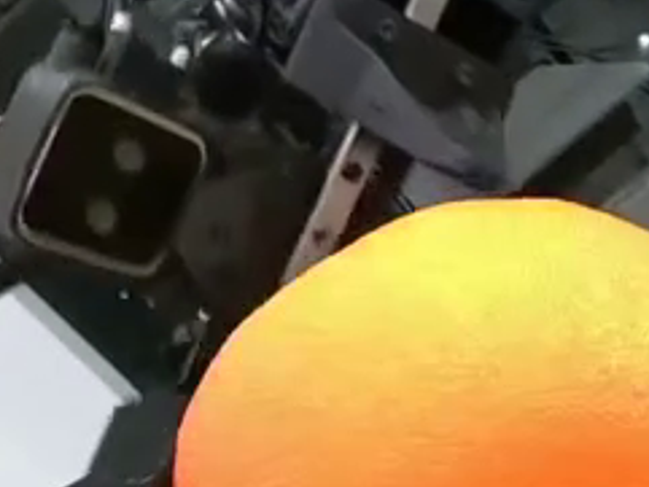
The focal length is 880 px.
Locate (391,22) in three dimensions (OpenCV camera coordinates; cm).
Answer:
(1.9, -5.9, 23.7)

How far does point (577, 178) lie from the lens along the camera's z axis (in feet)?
3.147

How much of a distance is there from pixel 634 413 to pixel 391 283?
0.026m

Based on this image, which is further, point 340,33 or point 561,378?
point 340,33

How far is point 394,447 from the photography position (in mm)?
78

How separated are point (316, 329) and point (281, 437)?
0.011m

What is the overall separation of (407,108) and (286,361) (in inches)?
6.21

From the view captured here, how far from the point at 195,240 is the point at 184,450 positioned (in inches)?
6.35

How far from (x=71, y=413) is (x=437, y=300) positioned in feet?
12.091

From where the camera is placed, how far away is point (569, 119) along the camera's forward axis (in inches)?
39.19

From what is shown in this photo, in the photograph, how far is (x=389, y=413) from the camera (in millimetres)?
80

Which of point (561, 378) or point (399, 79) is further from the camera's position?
point (399, 79)

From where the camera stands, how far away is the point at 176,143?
0.242m

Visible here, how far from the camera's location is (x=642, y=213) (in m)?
3.277

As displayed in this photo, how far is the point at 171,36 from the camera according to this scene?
25.4 cm

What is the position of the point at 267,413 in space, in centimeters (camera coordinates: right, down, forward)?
(-0.5, 1.6, 8.4)

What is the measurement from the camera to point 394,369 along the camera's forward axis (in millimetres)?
81

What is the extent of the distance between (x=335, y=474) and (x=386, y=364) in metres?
0.011

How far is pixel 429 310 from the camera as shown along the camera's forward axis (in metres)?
0.082

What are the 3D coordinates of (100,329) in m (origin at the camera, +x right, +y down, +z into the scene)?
(-0.915, 0.366, 3.755)

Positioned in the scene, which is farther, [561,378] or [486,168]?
[486,168]
